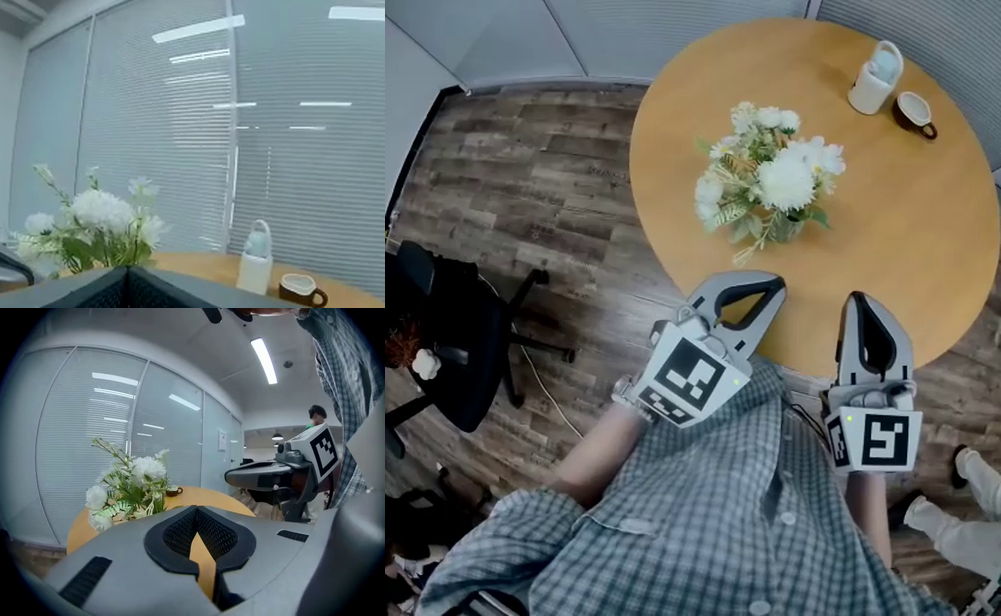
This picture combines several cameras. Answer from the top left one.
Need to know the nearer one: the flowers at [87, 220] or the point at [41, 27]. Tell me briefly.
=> The flowers at [87, 220] sit closer.
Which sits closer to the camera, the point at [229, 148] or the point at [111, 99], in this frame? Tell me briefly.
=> The point at [229, 148] is nearer.
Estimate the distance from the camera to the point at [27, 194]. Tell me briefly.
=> It's 1.58 meters away.
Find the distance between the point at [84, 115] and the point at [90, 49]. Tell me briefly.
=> 0.56 meters or so.
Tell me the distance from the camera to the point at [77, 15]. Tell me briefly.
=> 1.58 meters.
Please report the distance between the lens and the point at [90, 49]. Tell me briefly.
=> Close to 1.48 meters.
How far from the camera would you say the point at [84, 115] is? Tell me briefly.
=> Roughly 1.41 meters.
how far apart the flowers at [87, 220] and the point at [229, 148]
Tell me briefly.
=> Roughly 0.92 meters.
